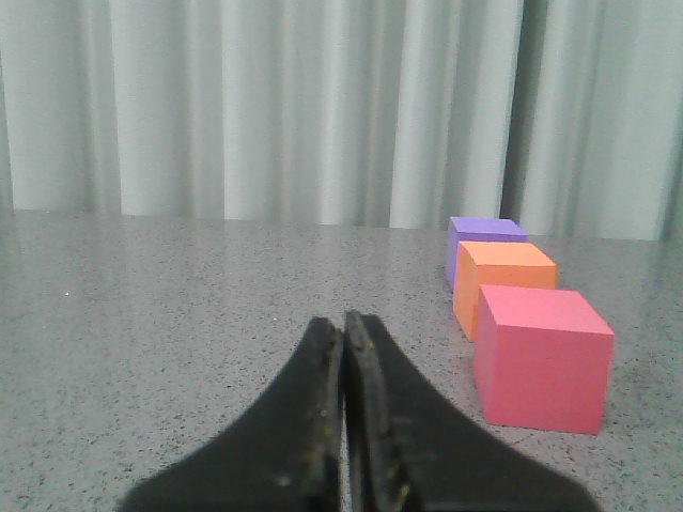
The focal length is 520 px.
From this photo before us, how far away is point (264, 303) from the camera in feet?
1.463

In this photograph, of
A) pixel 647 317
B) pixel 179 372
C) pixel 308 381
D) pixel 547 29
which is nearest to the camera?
pixel 308 381

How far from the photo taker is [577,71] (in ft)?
2.163

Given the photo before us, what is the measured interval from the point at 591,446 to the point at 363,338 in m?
0.229

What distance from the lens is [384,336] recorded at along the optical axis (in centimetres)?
10.8

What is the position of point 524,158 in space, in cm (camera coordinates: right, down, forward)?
(24.3, -12.9, 69.4)

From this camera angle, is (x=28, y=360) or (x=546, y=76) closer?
(x=28, y=360)

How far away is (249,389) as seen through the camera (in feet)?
1.049

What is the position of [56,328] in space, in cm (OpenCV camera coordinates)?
(-20.8, 5.3, 38.8)

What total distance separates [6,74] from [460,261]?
2.025ft

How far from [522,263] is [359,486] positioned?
308 millimetres

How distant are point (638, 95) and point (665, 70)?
0.040 m

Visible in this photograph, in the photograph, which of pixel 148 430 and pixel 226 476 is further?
pixel 148 430

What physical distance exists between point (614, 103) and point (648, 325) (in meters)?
0.368

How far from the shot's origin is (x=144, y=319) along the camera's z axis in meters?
0.409

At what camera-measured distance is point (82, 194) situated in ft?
2.429

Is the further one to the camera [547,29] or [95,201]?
[95,201]

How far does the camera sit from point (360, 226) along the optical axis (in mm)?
733

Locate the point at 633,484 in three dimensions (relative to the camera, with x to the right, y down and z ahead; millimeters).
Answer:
(138, 108, 254)

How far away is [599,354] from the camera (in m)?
0.276

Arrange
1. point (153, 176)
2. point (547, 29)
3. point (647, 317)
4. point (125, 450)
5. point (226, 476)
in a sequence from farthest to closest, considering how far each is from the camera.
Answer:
point (153, 176) → point (547, 29) → point (647, 317) → point (125, 450) → point (226, 476)

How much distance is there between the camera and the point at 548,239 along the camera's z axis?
67.4cm

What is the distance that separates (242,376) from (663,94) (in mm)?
623
